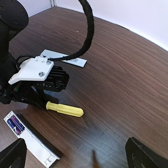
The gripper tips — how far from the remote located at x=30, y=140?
15.2 cm
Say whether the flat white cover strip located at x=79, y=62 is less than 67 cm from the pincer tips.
yes
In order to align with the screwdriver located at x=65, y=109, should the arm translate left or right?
left
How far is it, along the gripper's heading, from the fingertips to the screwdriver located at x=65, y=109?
14.1 cm
